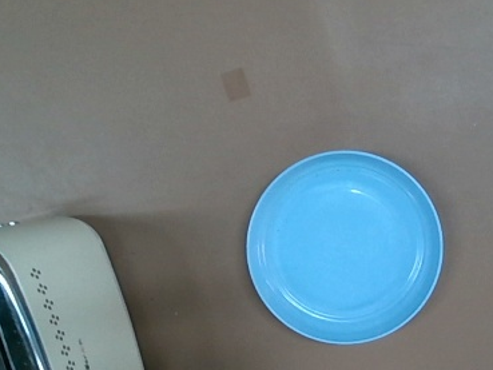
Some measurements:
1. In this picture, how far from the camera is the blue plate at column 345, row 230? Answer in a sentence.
The camera sees the blue plate at column 345, row 230 at a depth of 53.9 cm.
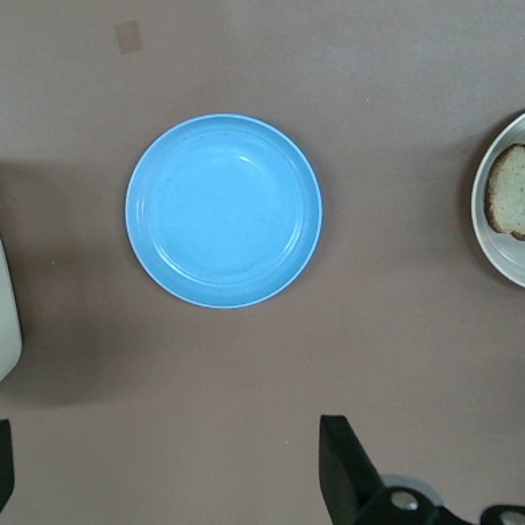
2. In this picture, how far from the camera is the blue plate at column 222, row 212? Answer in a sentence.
The camera sees the blue plate at column 222, row 212 at a depth of 54.2 cm.
